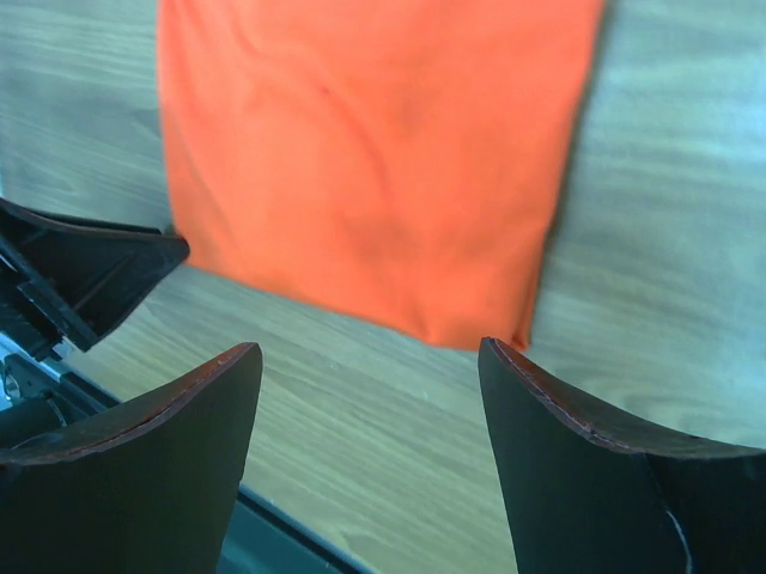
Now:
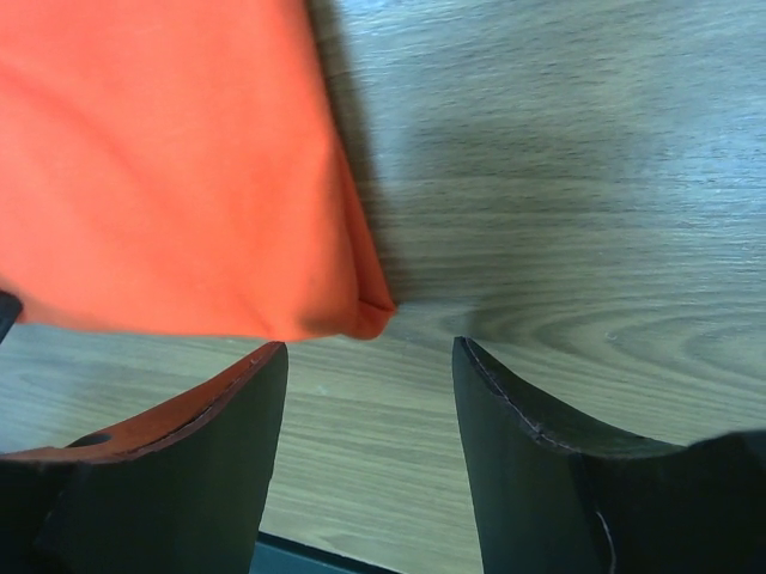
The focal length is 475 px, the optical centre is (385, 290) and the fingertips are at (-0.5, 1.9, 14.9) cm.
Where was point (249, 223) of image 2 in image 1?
[450, 249]
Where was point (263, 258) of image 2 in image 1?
[447, 278]
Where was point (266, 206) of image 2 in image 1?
[471, 243]
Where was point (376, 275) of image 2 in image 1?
[526, 318]
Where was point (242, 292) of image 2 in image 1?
[414, 296]
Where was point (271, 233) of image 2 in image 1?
[464, 263]
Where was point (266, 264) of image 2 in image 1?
[447, 282]
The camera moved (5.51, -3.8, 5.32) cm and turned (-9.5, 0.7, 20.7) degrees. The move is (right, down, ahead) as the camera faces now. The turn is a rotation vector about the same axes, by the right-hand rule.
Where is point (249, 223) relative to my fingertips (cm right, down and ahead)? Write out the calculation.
Same point in image 1: (450, 249)
Lens distortion: small
Corrected for the turn = (450, 249) rotated by (9.5, -0.7, -20.7) degrees = (413, 149)
Disparity in x = 413 - 249 = 164 px
Pixels from centre = 413 - 385 = 28 px
Depth = (focal length · move right - pixels from centre · move ahead) / disparity = (475 · 5.51 - 28 · 5.32) / 164 = (2617.25 - 148.96) / 164 = 2468.29 / 164 = 15.1 cm
Right of the camera = (x - centre x) · depth / focal length = (249 - 385) · 15.1 / 475 = -4.3 cm
Down from the camera = (y - centre y) · depth / focal length = (223 - 290) · 15.1 / 475 = -2.1 cm
From the fingertips = (right, down, depth) - fingertips = (-4.3, -2.1, 15.1) - (-0.5, 1.9, 14.9) = (-3.8, -4.0, 0.2) cm
If I closed now, would that point be between the fingertips? no
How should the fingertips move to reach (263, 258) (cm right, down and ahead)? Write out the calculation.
Same point in image 1: (447, 278)
Lens distortion: small
Corrected for the turn = (447, 278) rotated by (9.5, -0.7, -20.7) degrees = (420, 179)
Disparity in x = 420 - 263 = 157 px
Pixels from centre = 420 - 385 = 35 px
Depth = (focal length · move right - pixels from centre · move ahead) / disparity = (475 · 5.51 - 35 · 5.32) / 157 = (2617.25 - 186.2) / 157 = 2431.05 / 157 = 15.5 cm
Right of the camera = (x - centre x) · depth / focal length = (263 - 385) · 15.5 / 475 = -4.0 cm
Down from the camera = (y - centre y) · depth / focal length = (258 - 290) · 15.5 / 475 = -1.0 cm
From the fingertips = (right, down, depth) - fingertips = (-4.0, -1.0, 15.5) - (-0.5, 1.9, 14.9) = (-3.5, -2.9, 0.6) cm
If I closed now, would that point be between the fingertips? no
